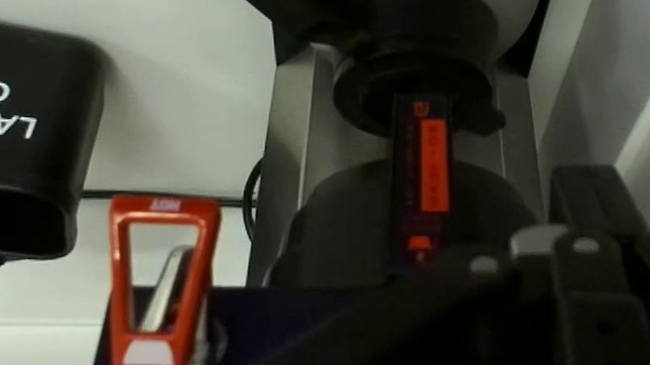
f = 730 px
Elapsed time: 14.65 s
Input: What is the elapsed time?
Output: 14.65 s
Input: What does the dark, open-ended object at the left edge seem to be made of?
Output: It seems to be made of black plastic.
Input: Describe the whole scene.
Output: The view looks down on what appears to be a coffee machine, with a black round part and metallic panels in the middle. A red lever-like piece with an open centre is at the lower left, and a black object with white lettering is at the left edge. Dark gripper parts reach in from the lower right, and the surfaces behind are pale.
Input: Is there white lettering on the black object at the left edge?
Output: Yes, there is white lettering on it.
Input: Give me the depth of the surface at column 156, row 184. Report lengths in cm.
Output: 91.0 cm
